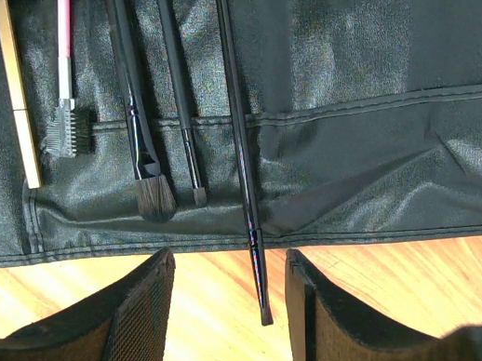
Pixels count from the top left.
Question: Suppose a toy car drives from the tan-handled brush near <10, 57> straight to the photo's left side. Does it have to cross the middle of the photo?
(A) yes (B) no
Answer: B

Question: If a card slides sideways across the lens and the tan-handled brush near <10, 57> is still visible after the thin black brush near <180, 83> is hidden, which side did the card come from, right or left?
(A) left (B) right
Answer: B

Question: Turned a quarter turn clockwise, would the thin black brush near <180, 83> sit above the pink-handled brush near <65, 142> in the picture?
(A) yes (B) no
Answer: B

